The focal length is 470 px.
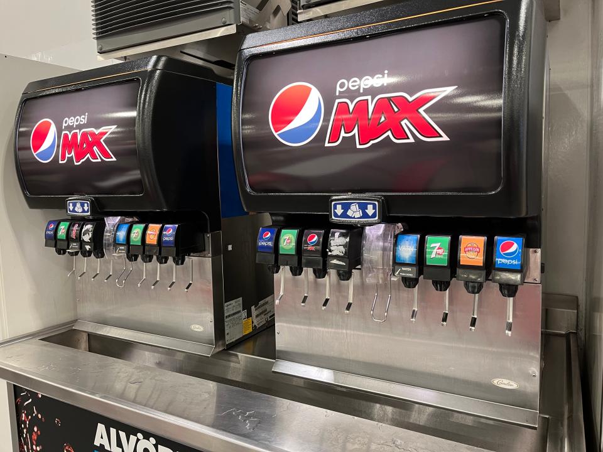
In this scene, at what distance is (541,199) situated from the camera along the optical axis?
40.2 inches

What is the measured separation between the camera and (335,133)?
106 cm

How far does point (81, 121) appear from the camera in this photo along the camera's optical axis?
1.46m

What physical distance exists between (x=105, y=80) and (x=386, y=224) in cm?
94

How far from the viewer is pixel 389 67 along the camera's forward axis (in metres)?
1.01

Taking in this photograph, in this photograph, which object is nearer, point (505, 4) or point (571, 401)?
point (505, 4)

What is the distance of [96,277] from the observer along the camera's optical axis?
71.3 inches

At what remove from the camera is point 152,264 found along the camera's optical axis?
5.43ft

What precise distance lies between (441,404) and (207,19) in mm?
1283

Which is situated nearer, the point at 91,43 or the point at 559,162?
the point at 559,162

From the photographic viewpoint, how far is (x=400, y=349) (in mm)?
1209

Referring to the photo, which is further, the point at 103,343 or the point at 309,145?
the point at 103,343

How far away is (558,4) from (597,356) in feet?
3.40

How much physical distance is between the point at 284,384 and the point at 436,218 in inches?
27.5

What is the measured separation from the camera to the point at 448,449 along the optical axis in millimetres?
927

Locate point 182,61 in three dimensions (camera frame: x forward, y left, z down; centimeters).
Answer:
(140, 36, -49)

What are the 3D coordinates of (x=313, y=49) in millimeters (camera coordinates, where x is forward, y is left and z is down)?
(1100, -29, -415)

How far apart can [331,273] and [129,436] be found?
2.40 feet

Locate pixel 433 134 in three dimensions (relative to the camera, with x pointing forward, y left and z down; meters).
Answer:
(0.96, -0.27, -0.19)

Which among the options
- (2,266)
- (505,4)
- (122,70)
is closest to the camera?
(505,4)

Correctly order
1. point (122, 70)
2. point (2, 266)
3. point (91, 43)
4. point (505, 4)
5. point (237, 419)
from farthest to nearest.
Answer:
1. point (91, 43)
2. point (2, 266)
3. point (122, 70)
4. point (237, 419)
5. point (505, 4)

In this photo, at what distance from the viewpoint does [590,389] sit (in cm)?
123

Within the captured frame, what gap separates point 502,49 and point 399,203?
358 mm
